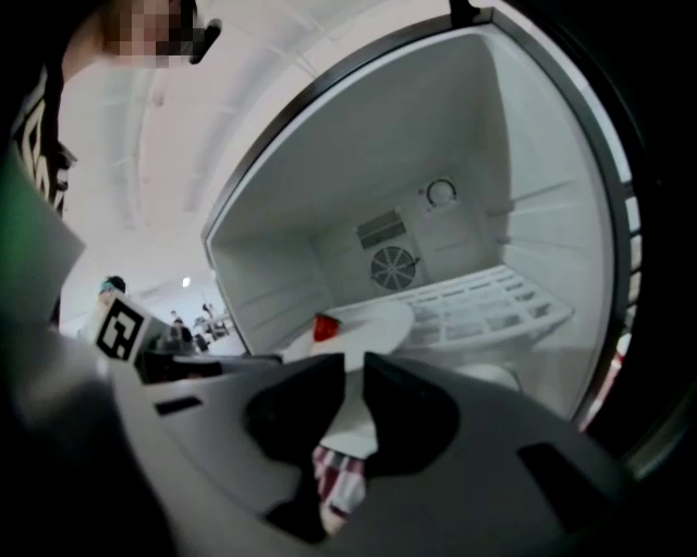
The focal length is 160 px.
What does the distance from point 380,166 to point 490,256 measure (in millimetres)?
209

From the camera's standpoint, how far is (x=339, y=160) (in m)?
0.14

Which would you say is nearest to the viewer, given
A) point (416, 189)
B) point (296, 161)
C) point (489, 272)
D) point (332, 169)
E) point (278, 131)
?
point (278, 131)

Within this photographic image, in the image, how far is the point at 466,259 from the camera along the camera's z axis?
232 mm

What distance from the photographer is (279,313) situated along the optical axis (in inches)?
10.49

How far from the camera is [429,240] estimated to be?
25.3cm

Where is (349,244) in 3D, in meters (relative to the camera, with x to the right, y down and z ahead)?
(-0.008, -0.060, 0.322)

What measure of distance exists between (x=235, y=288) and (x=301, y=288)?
125 millimetres

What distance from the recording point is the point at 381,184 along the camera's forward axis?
9.07 inches

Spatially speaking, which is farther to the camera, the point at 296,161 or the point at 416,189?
the point at 416,189

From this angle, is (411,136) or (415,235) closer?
(411,136)

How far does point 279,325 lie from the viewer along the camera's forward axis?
26.0cm

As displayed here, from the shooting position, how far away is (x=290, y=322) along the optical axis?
0.28 meters

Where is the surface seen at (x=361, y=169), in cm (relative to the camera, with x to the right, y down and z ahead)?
(0.9, -12.3, 17.2)

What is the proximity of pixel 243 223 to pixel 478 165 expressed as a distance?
0.31 m

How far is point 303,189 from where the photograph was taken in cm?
17.5

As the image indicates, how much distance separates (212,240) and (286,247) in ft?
0.46
